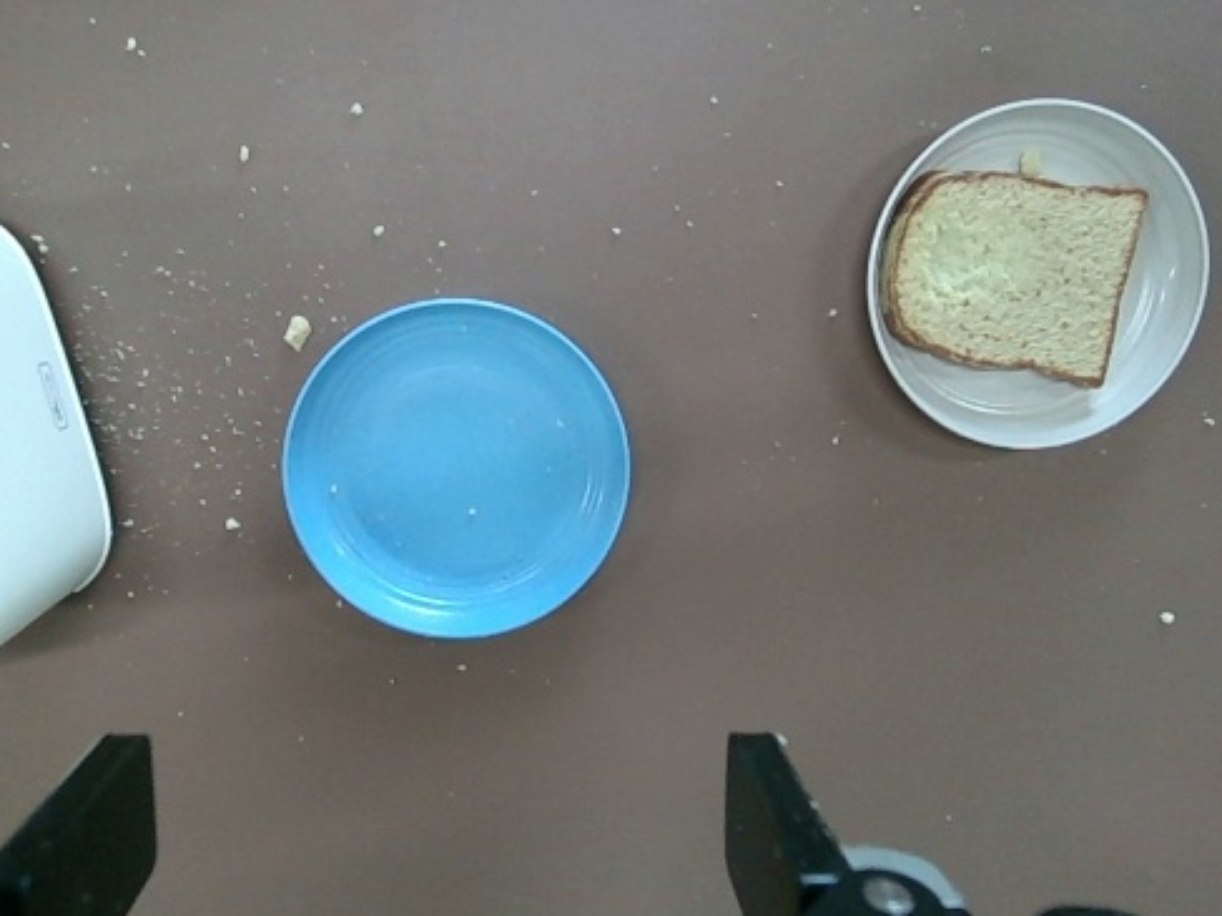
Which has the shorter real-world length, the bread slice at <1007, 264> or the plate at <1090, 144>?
The bread slice.

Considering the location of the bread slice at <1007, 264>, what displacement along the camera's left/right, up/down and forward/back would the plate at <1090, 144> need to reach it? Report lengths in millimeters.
Left 48 mm / down 69 mm / forward 1 mm.

